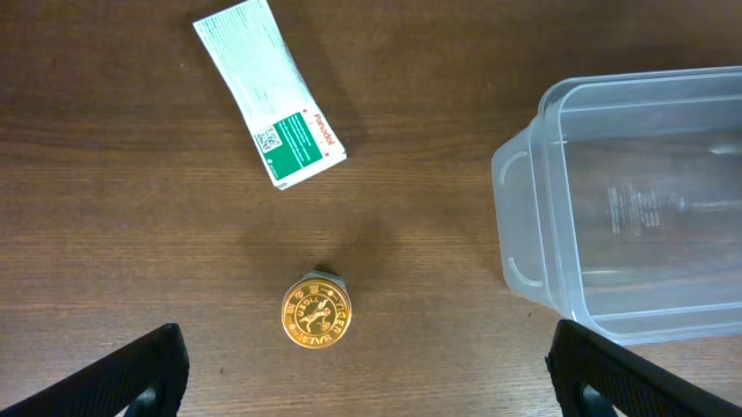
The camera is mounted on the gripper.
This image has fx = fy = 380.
### Sighting down the gripper, is the white cardboard packet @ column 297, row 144 within 0.02 metres of that line?
A: Yes
B: No
B

### How far away from the viewer does the white cardboard packet sit?
A: 1.098 metres
B: 0.516 metres
C: 2.338 metres
D: 0.242 metres
D

